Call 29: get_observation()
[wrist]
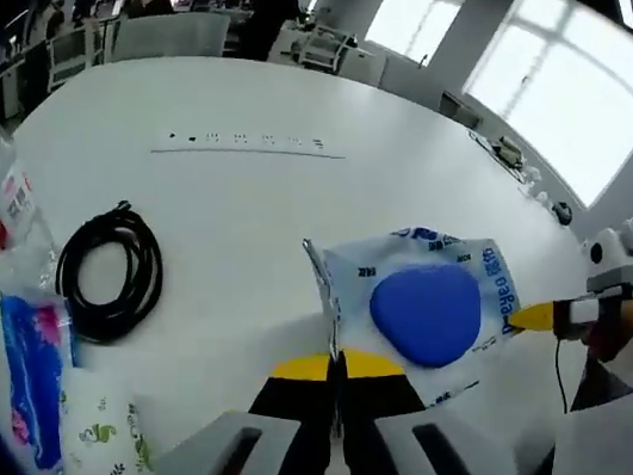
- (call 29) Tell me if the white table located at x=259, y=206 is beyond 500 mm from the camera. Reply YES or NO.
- NO
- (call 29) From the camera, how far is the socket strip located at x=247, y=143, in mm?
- Around 330 mm.
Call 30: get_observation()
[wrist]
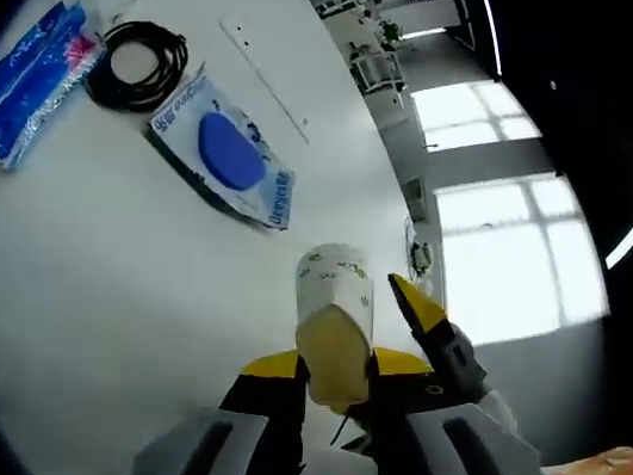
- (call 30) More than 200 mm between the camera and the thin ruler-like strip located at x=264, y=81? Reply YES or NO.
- YES
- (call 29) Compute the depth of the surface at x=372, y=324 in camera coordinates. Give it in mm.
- About 134 mm from the camera.
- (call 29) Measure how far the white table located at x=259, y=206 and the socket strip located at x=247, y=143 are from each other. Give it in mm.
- Approximately 128 mm.
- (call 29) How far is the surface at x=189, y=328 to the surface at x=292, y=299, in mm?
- It comes to 88 mm.
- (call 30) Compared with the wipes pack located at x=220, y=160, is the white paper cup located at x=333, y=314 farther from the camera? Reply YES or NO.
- NO
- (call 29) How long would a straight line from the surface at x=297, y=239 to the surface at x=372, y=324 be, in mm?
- 133 mm
